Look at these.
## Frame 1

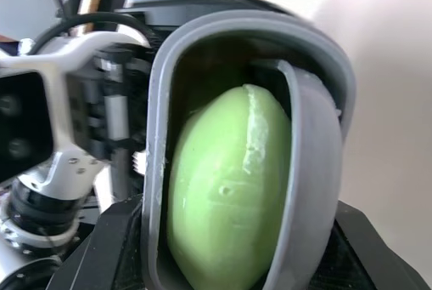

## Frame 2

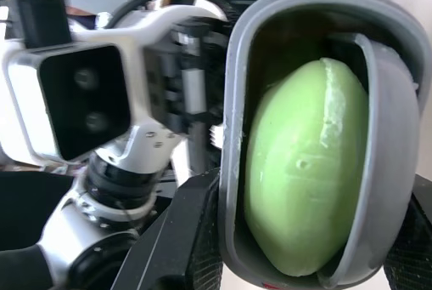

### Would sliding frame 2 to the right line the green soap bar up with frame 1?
no

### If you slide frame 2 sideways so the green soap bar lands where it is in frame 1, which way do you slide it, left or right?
left

